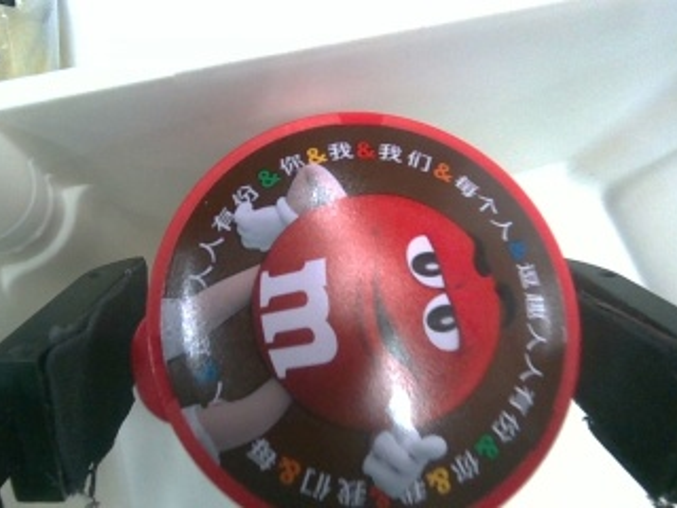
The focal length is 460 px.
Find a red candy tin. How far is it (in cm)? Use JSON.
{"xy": [356, 346], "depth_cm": 6.3}
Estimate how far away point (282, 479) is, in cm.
6.0
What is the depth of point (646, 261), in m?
0.150
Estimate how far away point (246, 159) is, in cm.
7.2
